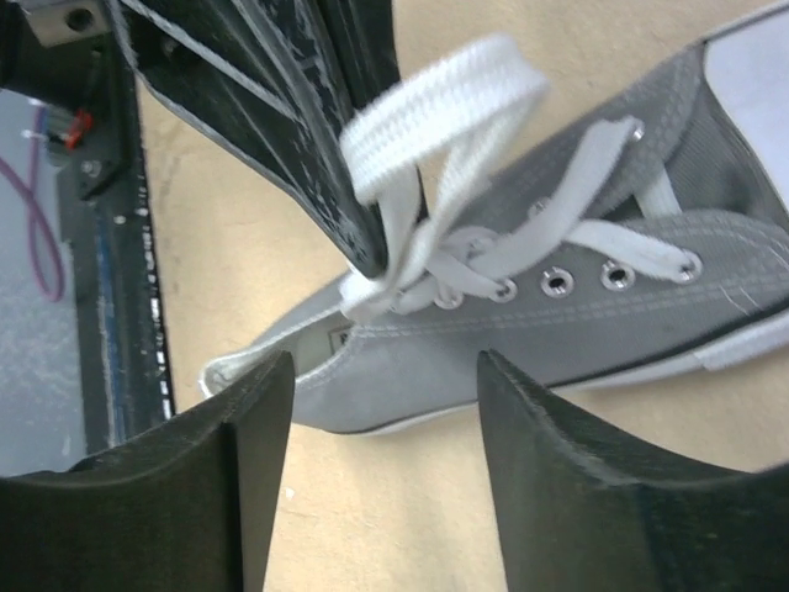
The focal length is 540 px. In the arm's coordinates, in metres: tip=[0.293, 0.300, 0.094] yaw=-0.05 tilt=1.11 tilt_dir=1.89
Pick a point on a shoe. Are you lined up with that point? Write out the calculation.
Shoe: at (682, 234)
Spot straight below the gripper: (442, 358)
Error right in the image ≈ 0.070 m
Error up in the image ≈ 0.033 m
Image right, in the arm's axes = (cos(yaw), sin(yaw)) = (cos(-0.05), sin(-0.05)) = (0.999, -0.050)
Image up, in the arm's axes = (-sin(yaw), cos(yaw)) = (0.050, 0.999)
Move = error right * image right + error up * image up = 0.070 * (0.999, -0.050) + 0.033 * (0.050, 0.999) = (0.072, 0.029) m
Target = tip + move = (0.293, 0.300) + (0.072, 0.029) = (0.365, 0.329) m
Length of the move = sqrt(0.072^2 + 0.029^2) = 0.078 m
Lined up (within 0.02 m)? 0.078 >= 0.02, so no
